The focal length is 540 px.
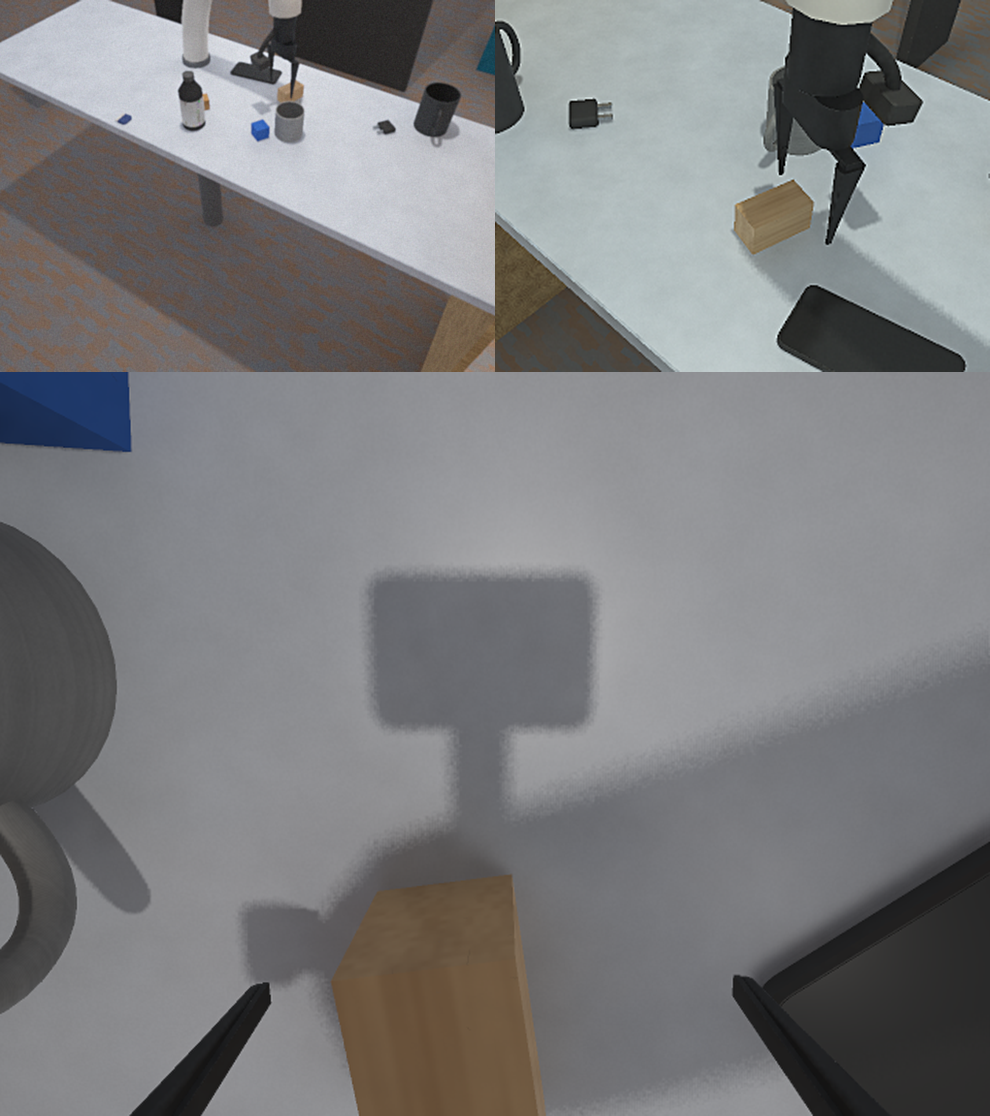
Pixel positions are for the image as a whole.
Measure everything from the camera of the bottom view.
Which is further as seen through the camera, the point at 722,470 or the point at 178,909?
the point at 178,909

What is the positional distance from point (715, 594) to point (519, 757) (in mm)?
62

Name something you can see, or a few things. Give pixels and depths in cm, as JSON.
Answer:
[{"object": "block", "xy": [441, 1005], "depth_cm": 10.6}]

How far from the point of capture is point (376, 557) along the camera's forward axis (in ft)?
0.42

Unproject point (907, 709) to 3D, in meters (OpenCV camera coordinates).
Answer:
(0.102, -0.009, 0.134)

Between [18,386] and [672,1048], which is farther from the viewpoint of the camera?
[672,1048]

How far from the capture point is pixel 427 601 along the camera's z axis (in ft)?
0.43

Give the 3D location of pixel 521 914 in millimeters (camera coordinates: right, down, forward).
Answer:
(7, 45, 145)

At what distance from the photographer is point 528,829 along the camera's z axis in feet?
0.46

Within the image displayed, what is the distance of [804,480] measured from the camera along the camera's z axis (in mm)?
125

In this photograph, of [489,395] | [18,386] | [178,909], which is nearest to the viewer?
[18,386]

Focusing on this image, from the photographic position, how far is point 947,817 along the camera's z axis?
13.9 centimetres

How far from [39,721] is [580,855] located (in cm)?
12.6

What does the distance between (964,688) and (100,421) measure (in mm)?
208

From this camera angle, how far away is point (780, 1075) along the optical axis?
0.499ft

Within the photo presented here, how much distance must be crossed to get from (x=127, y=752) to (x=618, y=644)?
12.7cm

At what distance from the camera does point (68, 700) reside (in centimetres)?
12.1

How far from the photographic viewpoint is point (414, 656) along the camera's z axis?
0.438 ft
